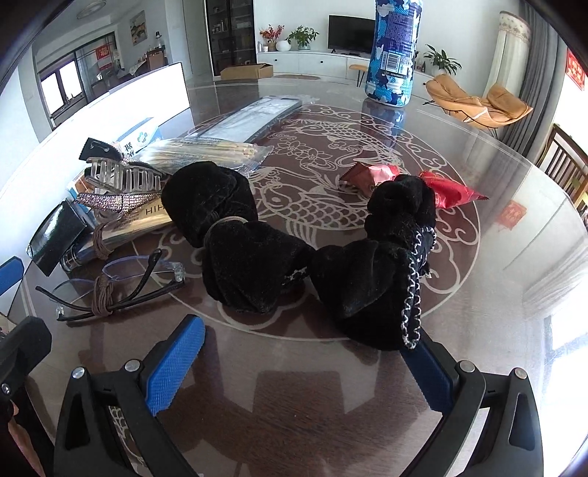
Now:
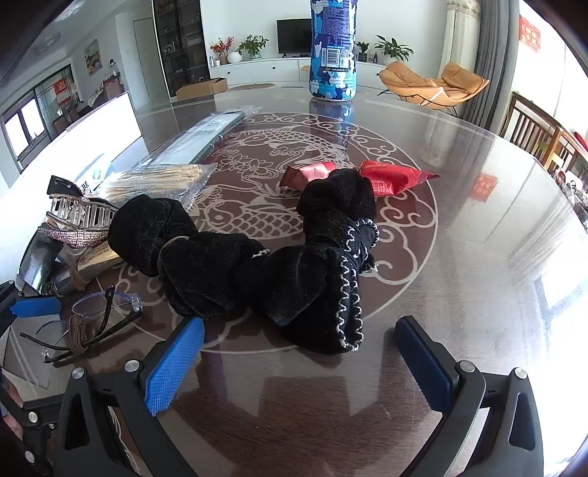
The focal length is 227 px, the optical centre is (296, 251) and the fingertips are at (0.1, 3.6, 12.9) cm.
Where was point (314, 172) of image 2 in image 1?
[380, 173]
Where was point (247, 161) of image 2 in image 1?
[305, 149]
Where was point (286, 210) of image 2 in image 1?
[345, 204]
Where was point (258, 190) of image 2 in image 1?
[317, 180]
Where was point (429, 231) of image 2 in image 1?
[472, 248]
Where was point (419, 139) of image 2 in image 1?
[458, 155]
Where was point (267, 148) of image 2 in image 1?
[325, 140]
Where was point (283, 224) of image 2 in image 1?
[342, 217]
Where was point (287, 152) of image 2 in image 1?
[345, 148]
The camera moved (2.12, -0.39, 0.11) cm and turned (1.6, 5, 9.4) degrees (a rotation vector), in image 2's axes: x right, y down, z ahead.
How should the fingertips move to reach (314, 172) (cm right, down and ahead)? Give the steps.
Match in image 1: (380, 173)
Lens distortion: too large to triangulate
Estimated depth ≈ 14.7 cm
Right of the camera ≈ 1.2 cm
Down from the camera ≈ -5.4 cm
Offset = (right, down, depth) - fingertips = (1.2, -5.4, 14.7) - (0.1, 3.6, 12.9) = (1.1, -9.0, 1.8) cm
Between the fingers? no
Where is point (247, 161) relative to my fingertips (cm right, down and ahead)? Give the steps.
Match in image 1: (305, 149)
Lens distortion: too large to triangulate
Estimated depth ≈ 18.6 cm
Right of the camera ≈ -4.3 cm
Down from the camera ≈ -8.0 cm
Offset = (right, down, depth) - fingertips = (-4.3, -8.0, 18.6) - (0.1, 3.6, 12.9) = (-4.4, -11.6, 5.7) cm
Between the fingers? no
